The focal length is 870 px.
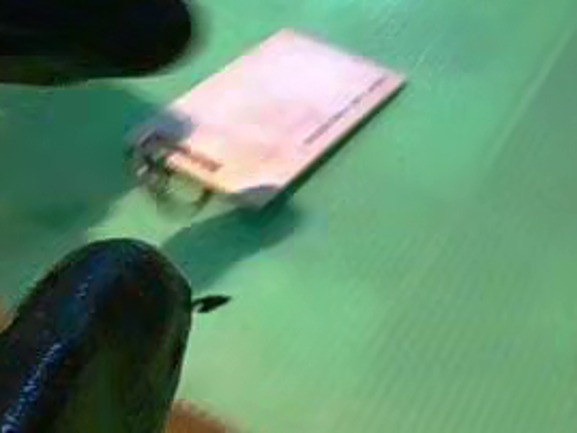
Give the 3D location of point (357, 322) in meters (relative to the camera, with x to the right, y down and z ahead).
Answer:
(0.017, 0.026, 0.215)

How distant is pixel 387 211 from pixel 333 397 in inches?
2.36

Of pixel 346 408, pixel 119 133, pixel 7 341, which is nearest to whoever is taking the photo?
pixel 7 341

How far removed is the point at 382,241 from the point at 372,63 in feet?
0.248

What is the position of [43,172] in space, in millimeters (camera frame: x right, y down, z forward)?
(-66, -12, 251)

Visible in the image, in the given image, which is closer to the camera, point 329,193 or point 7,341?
point 7,341

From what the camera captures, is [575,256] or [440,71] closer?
[575,256]

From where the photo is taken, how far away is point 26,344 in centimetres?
7.5

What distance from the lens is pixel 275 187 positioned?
0.240 meters

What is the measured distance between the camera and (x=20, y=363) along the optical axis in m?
0.073

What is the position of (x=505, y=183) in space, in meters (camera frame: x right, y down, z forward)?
(0.063, -0.009, 0.247)

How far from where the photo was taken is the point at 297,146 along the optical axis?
0.250 metres

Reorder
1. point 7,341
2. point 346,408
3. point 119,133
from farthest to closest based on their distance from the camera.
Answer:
point 119,133 > point 346,408 > point 7,341

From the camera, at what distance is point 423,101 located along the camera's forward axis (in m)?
0.274

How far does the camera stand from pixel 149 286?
3.72 inches

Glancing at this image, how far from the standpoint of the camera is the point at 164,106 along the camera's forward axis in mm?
269

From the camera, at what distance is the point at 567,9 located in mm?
317

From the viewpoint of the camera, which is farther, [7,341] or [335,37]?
[335,37]

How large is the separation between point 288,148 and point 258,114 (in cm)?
1.6

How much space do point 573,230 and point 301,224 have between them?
0.075m

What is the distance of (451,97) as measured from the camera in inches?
10.87

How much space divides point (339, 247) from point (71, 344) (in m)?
0.159
